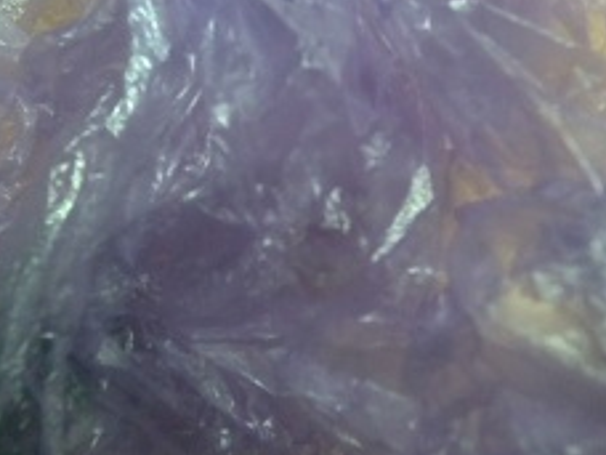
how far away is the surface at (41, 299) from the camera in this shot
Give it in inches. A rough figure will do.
3 inches
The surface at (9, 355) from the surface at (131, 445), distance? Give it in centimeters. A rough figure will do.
2 centimeters
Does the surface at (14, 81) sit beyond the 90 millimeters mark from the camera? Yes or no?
Yes
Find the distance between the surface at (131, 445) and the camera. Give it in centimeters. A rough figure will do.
8 centimeters
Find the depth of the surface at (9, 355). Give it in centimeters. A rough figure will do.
8 centimeters
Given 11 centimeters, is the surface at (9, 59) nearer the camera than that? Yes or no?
No
